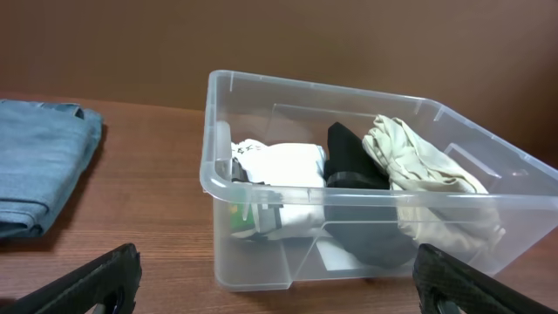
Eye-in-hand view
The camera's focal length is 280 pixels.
Which way must you shift to be aligned with the container at (210, 166): left or right? That's left.
Determine the axial distance between the fingertips and the container at (210, 166). Around 10.3 cm to go.
